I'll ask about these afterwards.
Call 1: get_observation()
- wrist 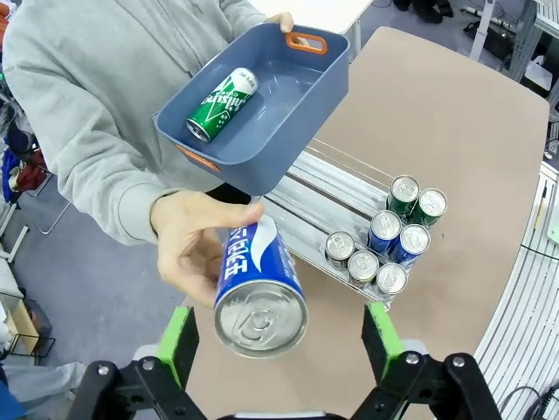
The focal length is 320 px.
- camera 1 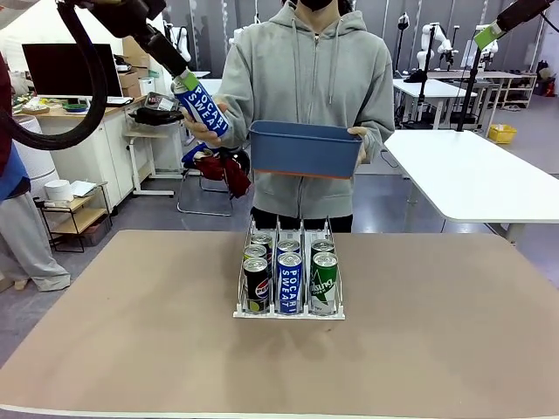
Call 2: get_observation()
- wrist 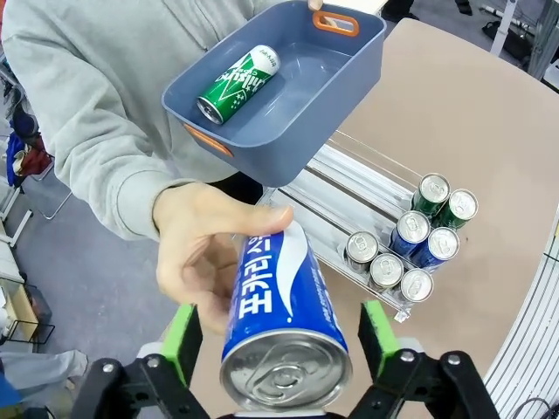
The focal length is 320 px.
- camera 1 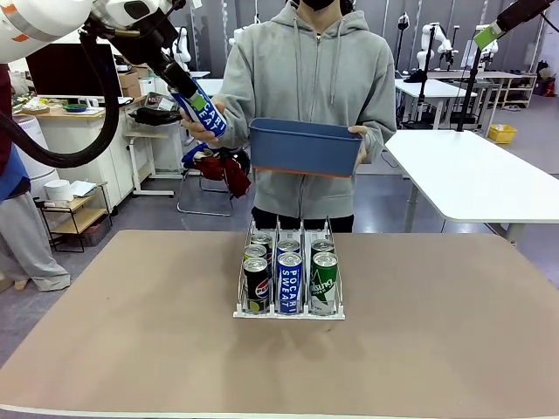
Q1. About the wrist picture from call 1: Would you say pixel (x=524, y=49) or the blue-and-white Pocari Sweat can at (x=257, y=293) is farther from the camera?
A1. pixel (x=524, y=49)

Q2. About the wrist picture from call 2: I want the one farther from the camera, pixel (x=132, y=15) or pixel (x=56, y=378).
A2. pixel (x=56, y=378)

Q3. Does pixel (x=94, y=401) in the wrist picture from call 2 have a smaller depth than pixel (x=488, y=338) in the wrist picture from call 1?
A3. yes

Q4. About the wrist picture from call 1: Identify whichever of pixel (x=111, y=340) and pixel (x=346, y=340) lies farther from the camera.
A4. pixel (x=111, y=340)

